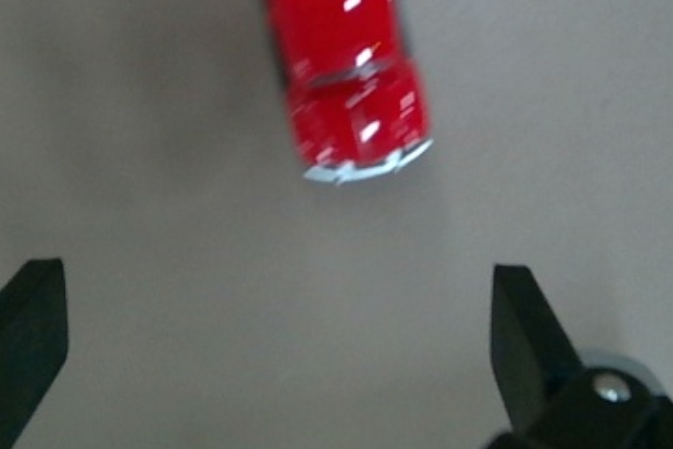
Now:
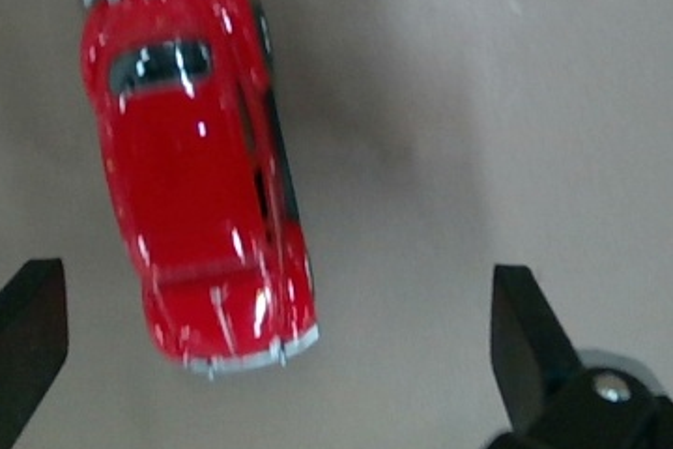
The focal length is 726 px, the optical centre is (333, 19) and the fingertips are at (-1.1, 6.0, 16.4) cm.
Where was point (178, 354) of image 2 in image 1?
[316, 160]
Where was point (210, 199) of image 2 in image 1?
[347, 21]
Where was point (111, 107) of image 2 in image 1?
out of view
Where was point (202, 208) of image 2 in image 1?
[342, 28]
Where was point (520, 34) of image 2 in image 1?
out of view
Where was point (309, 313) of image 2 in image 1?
[420, 125]
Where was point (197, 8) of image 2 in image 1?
out of view
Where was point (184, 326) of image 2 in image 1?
[323, 132]
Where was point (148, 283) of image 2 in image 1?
[297, 94]
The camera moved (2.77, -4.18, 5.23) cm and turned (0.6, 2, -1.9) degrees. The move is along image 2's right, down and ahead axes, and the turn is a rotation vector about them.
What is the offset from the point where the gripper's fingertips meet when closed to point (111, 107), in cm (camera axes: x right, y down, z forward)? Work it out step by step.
In image 1: out of view, so can't triangulate
Depth ≈ 16.8 cm
Right of the camera = (x − centre x) × depth ÷ focal length = (111 − 333) × 16.8 ÷ 726 = -5.1 cm
Down from the camera = (y − centre y) × depth ÷ focal length = (107 − 19) × 16.8 ÷ 726 = 2.0 cm
From the fingertips = (right, down, depth) − fingertips = (-5.1, 2.0, 16.8) − (-1.1, 6.0, 16.4) = (-4.0, -4.0, 0.4) cm
Would the fingertips close on that exact spot? no
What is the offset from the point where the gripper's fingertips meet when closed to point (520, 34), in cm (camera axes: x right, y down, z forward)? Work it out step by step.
In image 1: out of view, so can't triangulate
Depth ≈ 20.7 cm
Right of the camera = (x − centre x) × depth ÷ focal length = (520 − 333) × 20.7 ÷ 726 = 5.3 cm
Down from the camera = (y − centre y) × depth ÷ focal length = (34 − 19) × 20.7 ÷ 726 = 0.4 cm
From the fingertips = (right, down, depth) − fingertips = (5.3, 0.4, 20.7) − (-1.1, 6.0, 16.4) = (6.4, -5.6, 4.3) cm
Would the fingertips close on that exact spot? no
